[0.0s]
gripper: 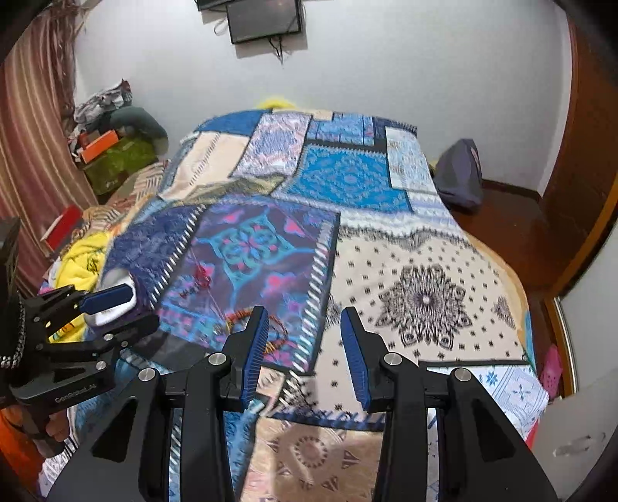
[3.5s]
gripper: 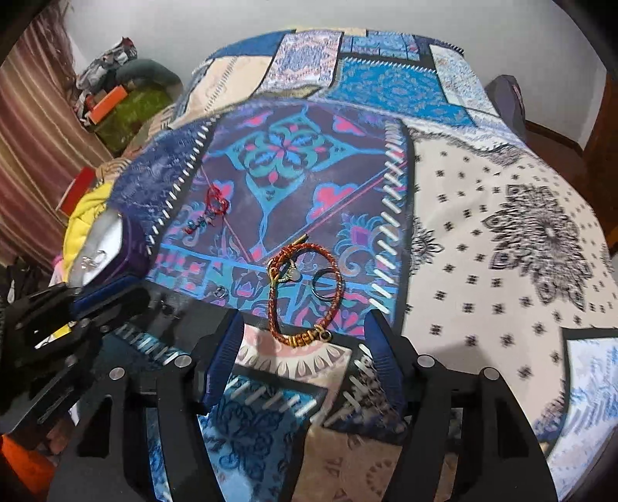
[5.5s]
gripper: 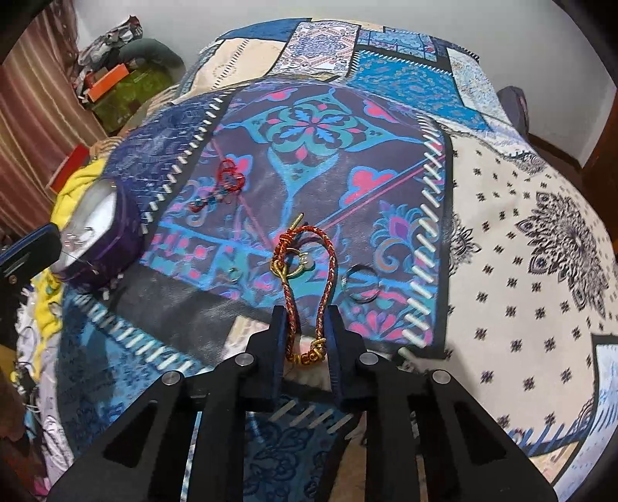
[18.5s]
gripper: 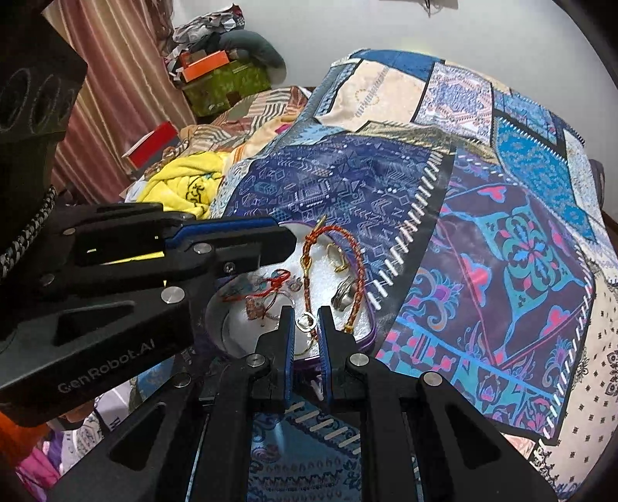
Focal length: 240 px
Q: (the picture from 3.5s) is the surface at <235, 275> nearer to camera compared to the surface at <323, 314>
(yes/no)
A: no
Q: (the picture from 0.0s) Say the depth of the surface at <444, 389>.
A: 6.2 centimeters
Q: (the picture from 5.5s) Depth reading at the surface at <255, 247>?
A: 14.6 centimeters
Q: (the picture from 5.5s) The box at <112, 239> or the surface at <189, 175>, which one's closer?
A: the box at <112, 239>
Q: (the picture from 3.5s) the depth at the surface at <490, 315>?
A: 9.2 centimeters
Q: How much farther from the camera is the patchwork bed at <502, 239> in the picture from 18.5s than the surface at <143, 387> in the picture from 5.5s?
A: 3.7 centimeters
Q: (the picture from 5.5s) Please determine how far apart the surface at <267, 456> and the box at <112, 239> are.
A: 15.7 centimeters
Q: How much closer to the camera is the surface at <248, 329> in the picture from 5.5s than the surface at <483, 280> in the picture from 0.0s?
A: 9.7 centimeters
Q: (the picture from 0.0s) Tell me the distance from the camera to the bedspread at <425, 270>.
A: 23.0 centimeters
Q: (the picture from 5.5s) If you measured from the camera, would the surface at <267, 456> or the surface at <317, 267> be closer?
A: the surface at <267, 456>
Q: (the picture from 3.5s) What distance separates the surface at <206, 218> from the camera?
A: 18.9 centimeters
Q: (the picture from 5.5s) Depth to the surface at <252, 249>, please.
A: 14.5 centimeters
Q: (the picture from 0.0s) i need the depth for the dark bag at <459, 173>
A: 108.6 centimeters
